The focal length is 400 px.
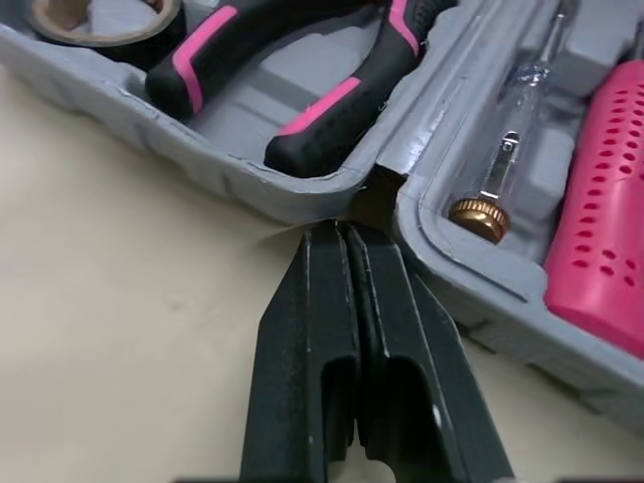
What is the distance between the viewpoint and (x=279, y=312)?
66 mm

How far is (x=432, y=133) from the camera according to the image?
9.2 cm

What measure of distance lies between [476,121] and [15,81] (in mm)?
129

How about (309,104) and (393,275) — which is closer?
(393,275)

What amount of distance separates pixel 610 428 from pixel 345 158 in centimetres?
8.3

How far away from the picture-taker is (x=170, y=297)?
90mm

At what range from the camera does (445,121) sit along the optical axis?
0.095 m

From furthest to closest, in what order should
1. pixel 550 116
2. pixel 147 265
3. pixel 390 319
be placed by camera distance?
pixel 550 116 → pixel 147 265 → pixel 390 319

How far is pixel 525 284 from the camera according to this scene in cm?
7.3

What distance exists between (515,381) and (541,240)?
35mm

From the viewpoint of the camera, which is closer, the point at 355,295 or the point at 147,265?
the point at 355,295

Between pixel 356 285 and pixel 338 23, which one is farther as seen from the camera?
pixel 338 23

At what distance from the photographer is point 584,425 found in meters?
0.083

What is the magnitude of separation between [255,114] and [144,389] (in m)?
0.073

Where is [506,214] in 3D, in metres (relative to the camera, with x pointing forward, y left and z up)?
(0.089, -0.043, 0.006)

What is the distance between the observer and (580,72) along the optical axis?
0.117 m

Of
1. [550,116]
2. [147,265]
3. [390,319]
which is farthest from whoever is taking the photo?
[550,116]

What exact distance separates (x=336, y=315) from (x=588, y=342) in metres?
0.046

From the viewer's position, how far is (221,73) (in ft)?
0.344

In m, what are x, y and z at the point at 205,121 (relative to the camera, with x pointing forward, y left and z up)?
(0.105, 0.030, 0.031)

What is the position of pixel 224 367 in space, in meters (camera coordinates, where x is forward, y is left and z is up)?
(0.082, 0.020, -0.027)

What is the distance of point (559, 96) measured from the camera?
119mm

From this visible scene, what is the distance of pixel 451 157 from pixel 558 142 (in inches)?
1.44
